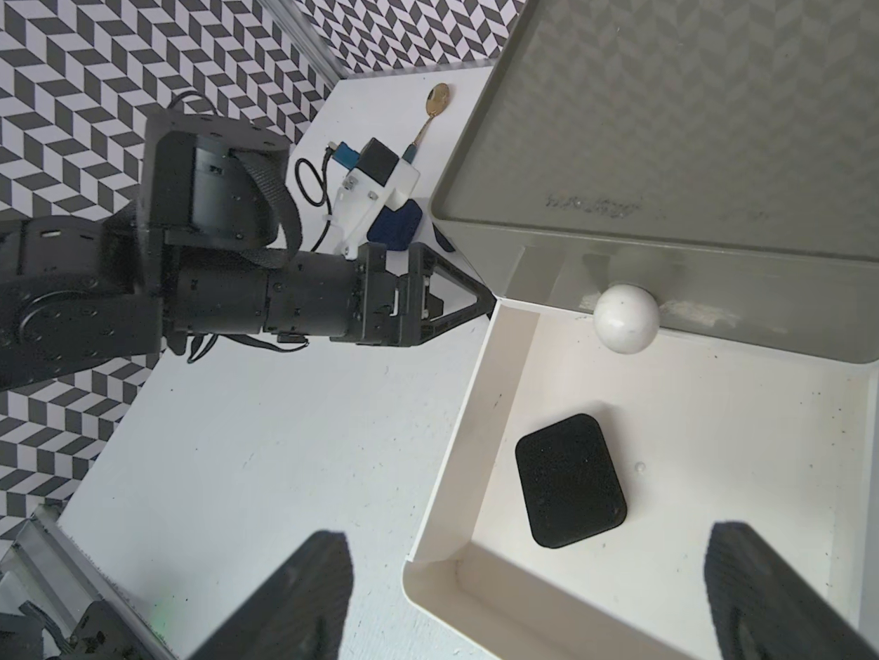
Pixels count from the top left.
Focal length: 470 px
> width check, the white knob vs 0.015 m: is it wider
yes
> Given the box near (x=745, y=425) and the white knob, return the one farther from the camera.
the box
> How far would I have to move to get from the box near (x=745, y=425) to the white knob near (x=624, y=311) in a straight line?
roughly 0.129 m
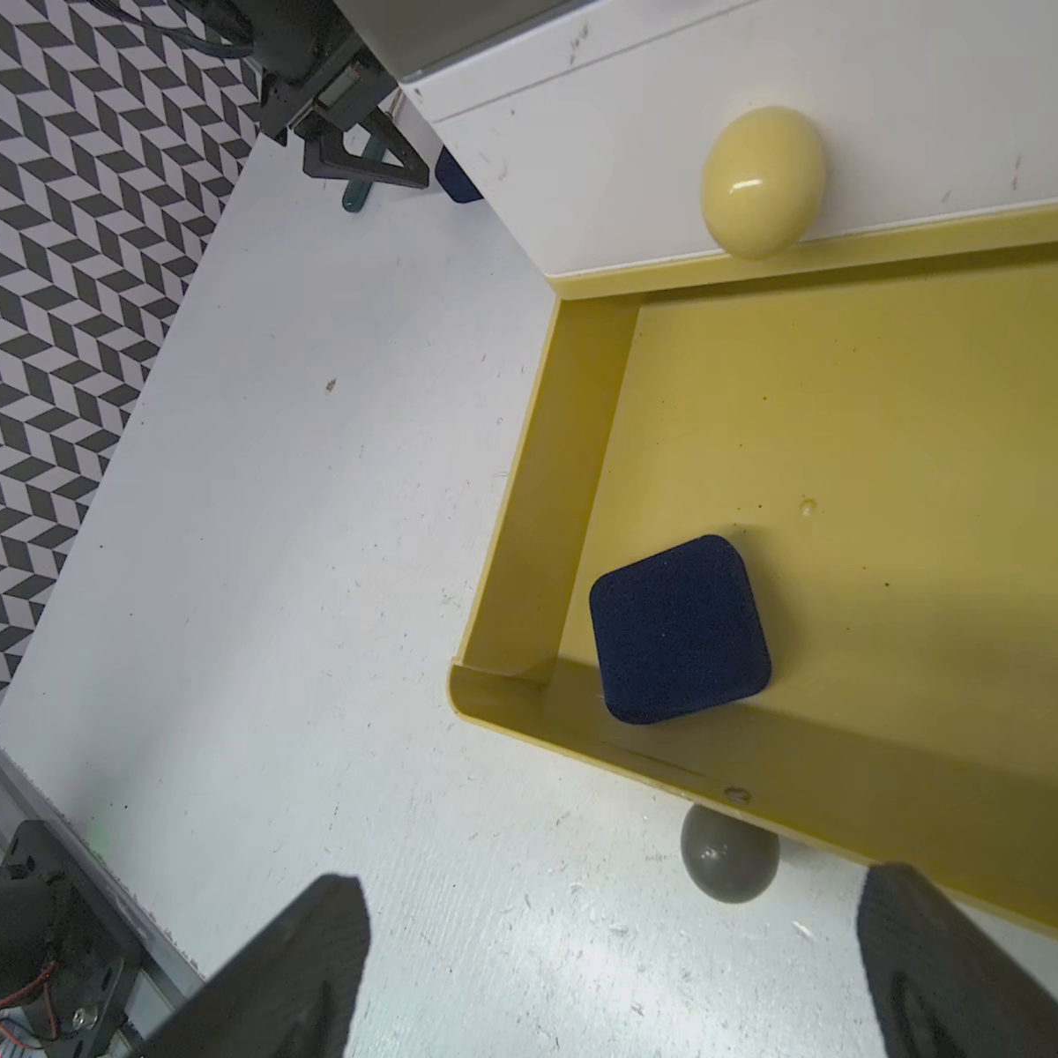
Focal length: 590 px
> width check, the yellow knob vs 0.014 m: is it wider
yes
